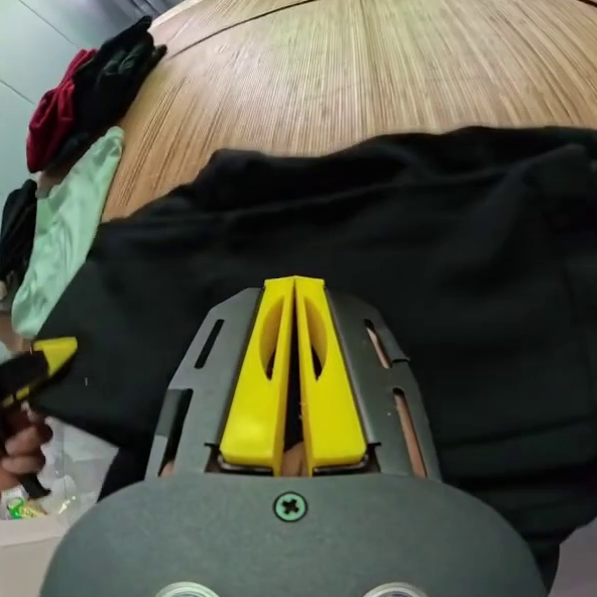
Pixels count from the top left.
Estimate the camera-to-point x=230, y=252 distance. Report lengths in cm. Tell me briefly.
Close to 22.8 centimetres.
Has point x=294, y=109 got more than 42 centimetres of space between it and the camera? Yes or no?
No
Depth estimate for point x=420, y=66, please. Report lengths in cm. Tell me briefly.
I'd estimate 24.9 centimetres.
